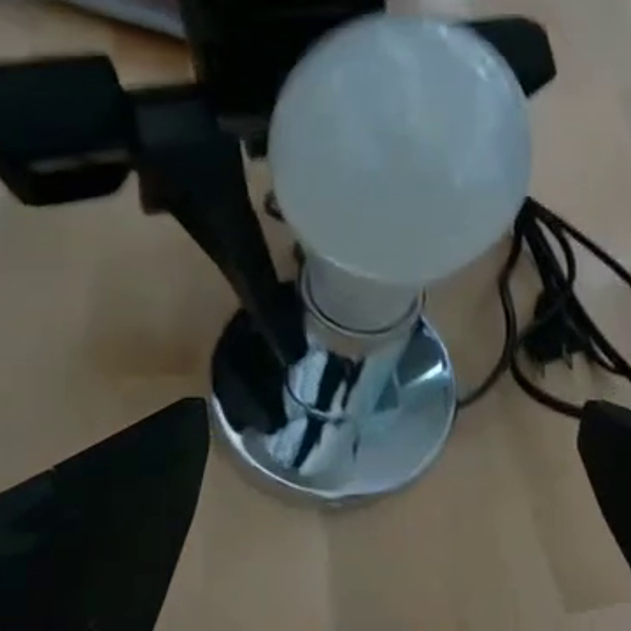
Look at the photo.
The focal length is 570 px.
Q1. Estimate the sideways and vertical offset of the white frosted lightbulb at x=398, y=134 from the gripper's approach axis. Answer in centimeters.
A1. Right 0.1 cm; up 5.0 cm.

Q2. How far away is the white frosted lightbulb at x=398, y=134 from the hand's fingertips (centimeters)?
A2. 5.4 cm.

